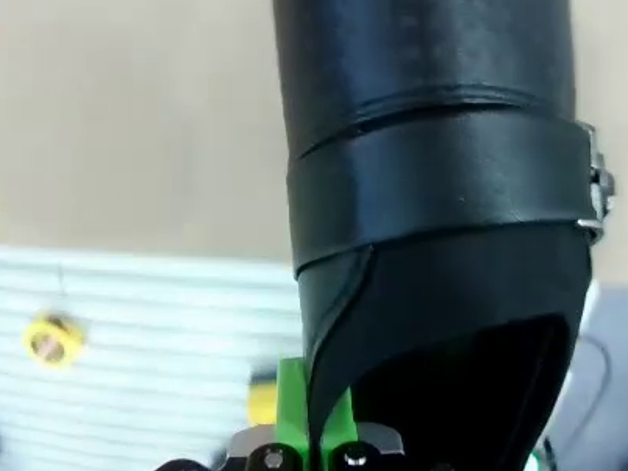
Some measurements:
**Question:** What's the camera's distance to point (10, 440)? Measure in mm.
**Answer:** 644 mm.

**Question:** Which is nearer to us in this shot, point (52, 364) or point (330, 212)?
**Answer:** Point (330, 212).

**Question:** point (163, 382) vs point (428, 161), which is further away
**Answer:** Point (163, 382).

**Question:** I'm wondering how far point (10, 440) is from point (163, 382). Measure in mm.
**Answer:** 272 mm.

**Question:** Depth estimate for point (185, 94), please. Measure in mm.
**Answer:** 300 mm.

**Question:** Can you estimate how far point (185, 94) is from point (52, 364)? Measure in mm.
**Answer:** 381 mm.

**Question:** Tell me the distance from the viewpoint to point (205, 36). Measure in mm.
**Answer:** 285 mm.

**Question:** Kindly provide the distance between point (428, 161) and point (330, 212). Measure in mm.
**Answer:** 22 mm.

